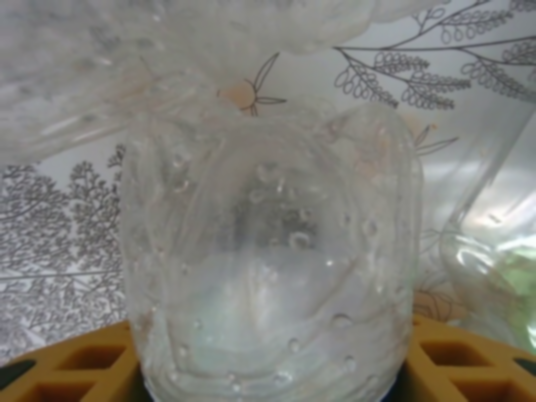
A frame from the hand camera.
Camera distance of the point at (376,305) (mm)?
about 60 mm
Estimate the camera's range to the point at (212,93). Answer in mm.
about 95 mm
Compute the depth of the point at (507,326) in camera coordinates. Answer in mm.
about 108 mm
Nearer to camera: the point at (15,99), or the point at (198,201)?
the point at (198,201)
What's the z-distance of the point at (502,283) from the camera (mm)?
about 109 mm
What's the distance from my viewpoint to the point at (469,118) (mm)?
about 95 mm
